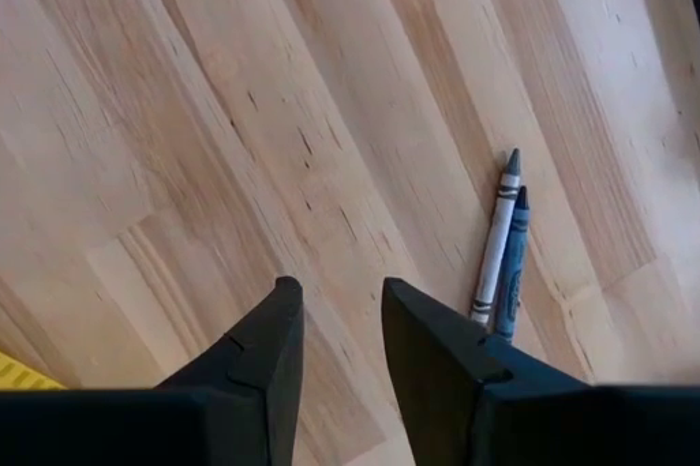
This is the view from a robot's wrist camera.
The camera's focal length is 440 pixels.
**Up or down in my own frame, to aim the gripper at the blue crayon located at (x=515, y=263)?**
down

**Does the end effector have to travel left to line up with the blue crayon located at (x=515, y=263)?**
nope

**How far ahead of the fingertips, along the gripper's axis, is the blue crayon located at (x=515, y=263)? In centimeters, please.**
approx. 10.8 centimetres

